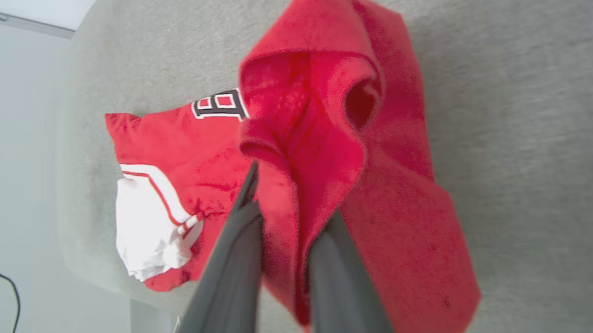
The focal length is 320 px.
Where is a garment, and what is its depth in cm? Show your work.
Pixel: (184, 165)
Edge pixels: (175, 109), (190, 279)
Size in the image = √((190 - 175)² + (279 - 109)²) = 171 px
Physical size ≈ 15.9 cm
Distance = focal length · physical size / size in the image = 320 · 15.9 / 171 = 29.8 cm
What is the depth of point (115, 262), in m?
0.413
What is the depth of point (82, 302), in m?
0.908
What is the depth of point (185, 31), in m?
0.308
